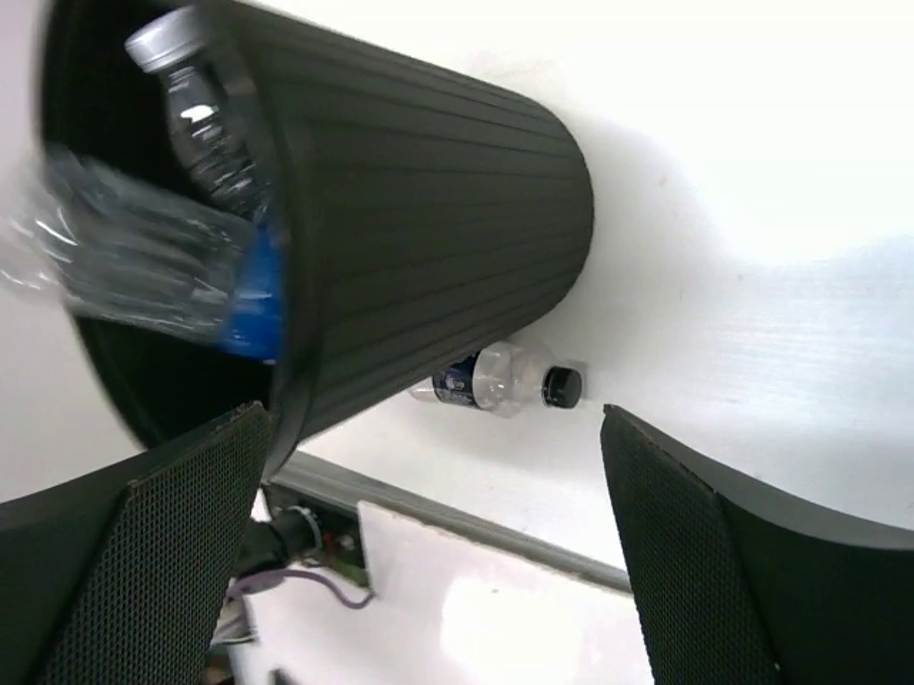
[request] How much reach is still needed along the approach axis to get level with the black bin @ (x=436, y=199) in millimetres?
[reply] Approximately 134 millimetres
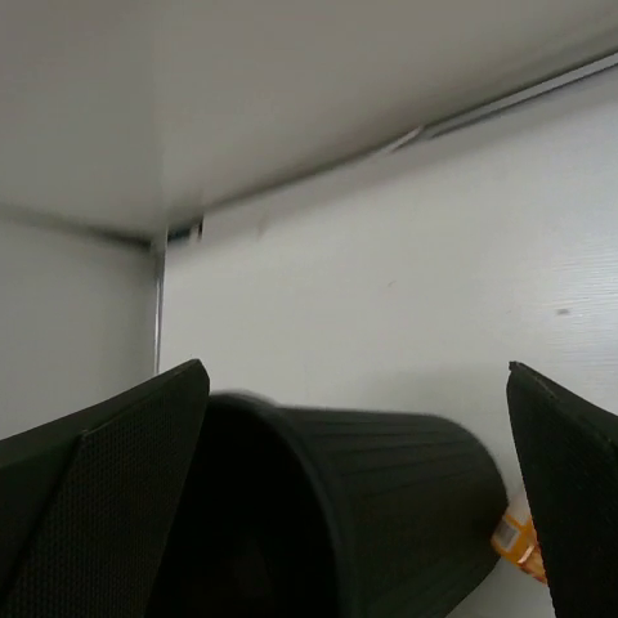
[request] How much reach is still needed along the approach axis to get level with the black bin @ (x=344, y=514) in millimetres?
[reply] Approximately 14 millimetres
